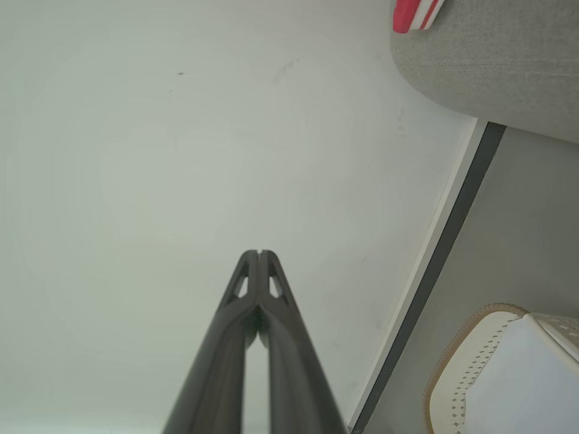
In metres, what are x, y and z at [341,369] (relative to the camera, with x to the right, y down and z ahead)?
(0.150, 0.447, 0.840)

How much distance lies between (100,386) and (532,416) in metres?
0.957

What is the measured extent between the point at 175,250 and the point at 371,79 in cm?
48.8

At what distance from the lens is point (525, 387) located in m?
0.419

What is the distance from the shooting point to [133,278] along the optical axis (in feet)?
2.000

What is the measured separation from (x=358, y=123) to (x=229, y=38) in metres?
0.256

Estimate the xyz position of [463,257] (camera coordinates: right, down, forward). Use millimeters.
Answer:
(376, 89, 661)

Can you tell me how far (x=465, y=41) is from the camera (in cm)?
24.5

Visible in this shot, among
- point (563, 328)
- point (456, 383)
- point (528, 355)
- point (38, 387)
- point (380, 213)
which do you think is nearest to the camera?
point (563, 328)

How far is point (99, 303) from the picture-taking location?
0.622m

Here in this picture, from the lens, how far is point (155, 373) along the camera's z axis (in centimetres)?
74.4

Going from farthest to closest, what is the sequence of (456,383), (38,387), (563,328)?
(38,387)
(456,383)
(563,328)

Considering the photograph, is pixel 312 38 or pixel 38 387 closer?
pixel 312 38

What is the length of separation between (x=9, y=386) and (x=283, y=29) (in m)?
1.102

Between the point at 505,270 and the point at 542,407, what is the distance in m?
0.238

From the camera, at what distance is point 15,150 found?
46.5 centimetres

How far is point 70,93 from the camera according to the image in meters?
0.451

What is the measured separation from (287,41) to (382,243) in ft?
1.431

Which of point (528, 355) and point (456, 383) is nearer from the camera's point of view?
point (528, 355)

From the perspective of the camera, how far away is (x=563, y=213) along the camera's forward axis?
1.552 ft

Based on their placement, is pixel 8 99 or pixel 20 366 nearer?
pixel 8 99

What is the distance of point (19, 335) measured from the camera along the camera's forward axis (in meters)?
0.623

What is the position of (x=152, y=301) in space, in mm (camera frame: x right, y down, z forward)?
(-319, 195, 644)
